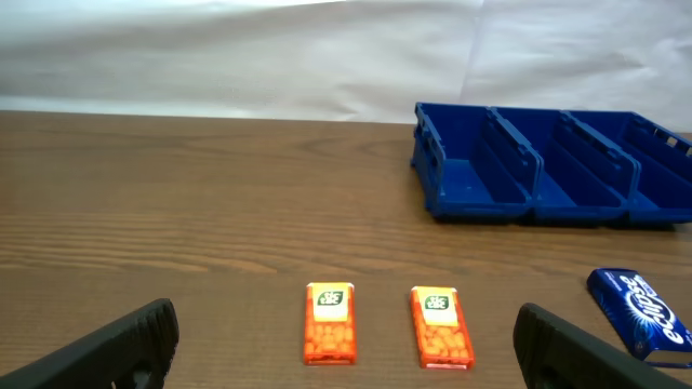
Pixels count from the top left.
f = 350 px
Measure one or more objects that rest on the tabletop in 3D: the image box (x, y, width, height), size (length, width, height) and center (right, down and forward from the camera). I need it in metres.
1. orange tic tac box: [304, 282, 52, 83], [0.060, 0.037, 0.015], [-0.012, 0.098, 0.267] m

